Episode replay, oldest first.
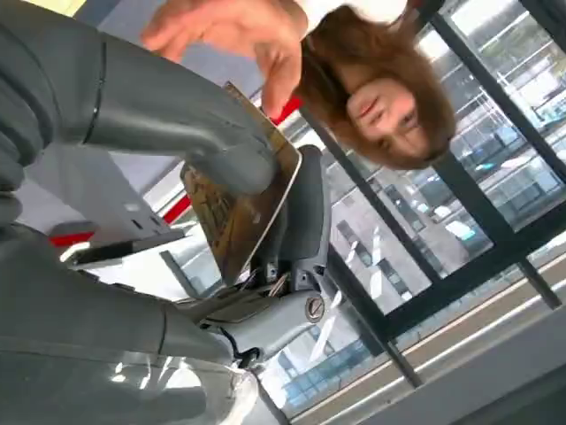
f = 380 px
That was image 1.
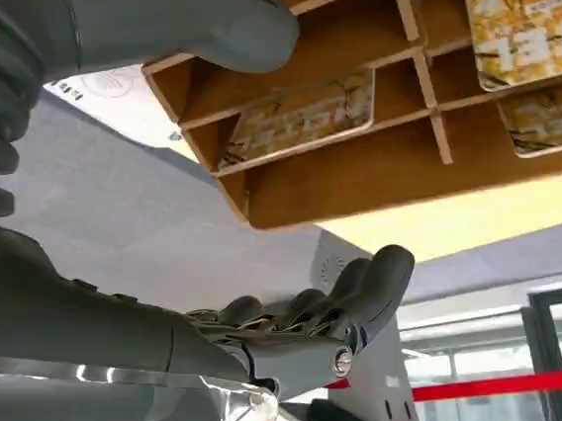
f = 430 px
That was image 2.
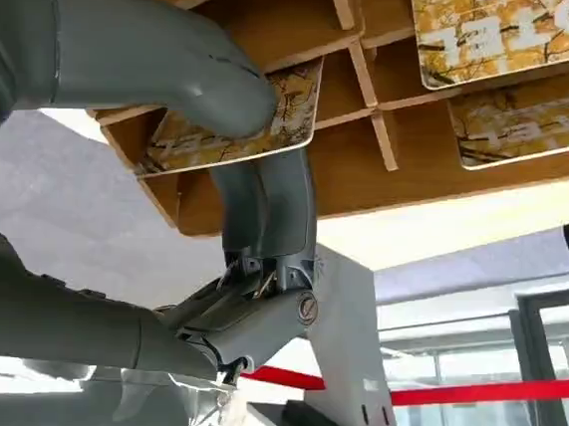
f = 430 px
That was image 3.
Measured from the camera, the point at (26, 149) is 1.59m away.
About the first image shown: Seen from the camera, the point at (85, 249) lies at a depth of 1.25m.
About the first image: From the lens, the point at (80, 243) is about 1.26m away.
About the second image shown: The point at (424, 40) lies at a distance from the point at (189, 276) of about 2.58m.
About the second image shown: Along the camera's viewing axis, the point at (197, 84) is 0.18m out.
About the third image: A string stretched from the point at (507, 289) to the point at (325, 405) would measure 2.08m.
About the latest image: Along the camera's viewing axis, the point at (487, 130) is 0.12m out.
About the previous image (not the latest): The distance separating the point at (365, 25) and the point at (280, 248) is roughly 2.13m.
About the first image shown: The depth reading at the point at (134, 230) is 1.25m.
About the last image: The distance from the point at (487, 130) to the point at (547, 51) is 0.02m.
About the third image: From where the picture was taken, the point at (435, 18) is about 0.12m away.
